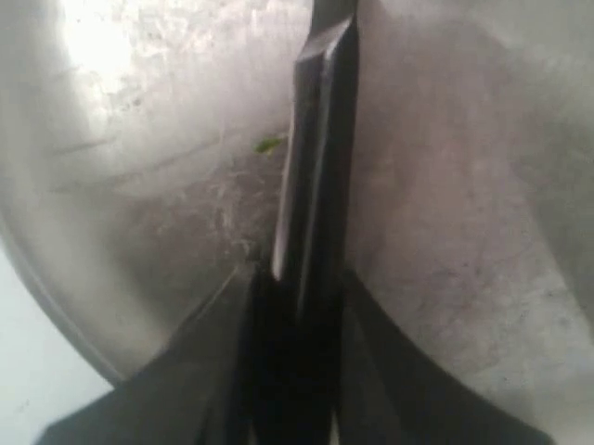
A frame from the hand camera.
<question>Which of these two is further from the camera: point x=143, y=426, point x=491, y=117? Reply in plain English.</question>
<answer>It's point x=491, y=117.</answer>
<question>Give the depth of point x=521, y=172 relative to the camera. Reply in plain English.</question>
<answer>It's roughly 5 inches from the lens.</answer>
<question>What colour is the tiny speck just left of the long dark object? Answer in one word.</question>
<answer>Green</answer>
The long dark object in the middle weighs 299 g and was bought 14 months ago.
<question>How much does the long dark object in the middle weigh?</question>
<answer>It weighs 299 g.</answer>
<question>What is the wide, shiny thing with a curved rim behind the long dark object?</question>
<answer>A metal bowl or pan</answer>
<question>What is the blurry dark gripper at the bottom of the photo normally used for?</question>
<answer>It is used for grasping and holding objects.</answer>
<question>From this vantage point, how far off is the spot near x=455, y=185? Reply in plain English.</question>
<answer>Depth: 5 inches.</answer>
